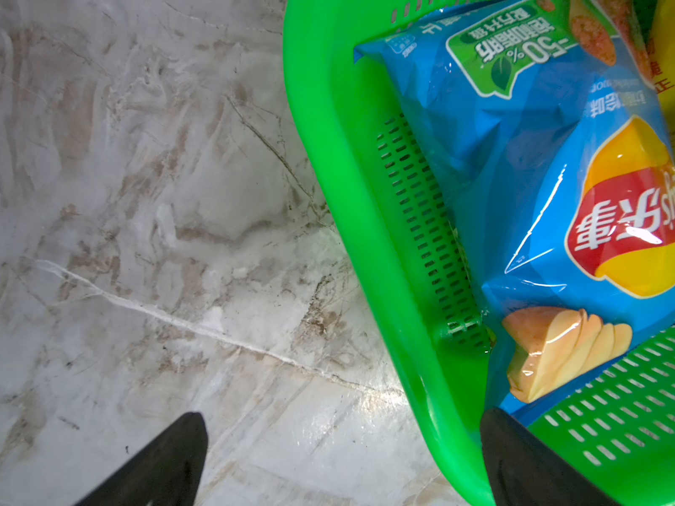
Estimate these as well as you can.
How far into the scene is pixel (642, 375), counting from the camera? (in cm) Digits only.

15.6

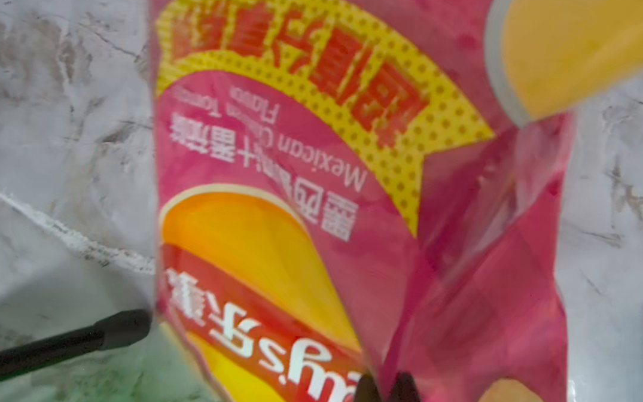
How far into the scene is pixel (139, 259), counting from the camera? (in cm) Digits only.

26.3

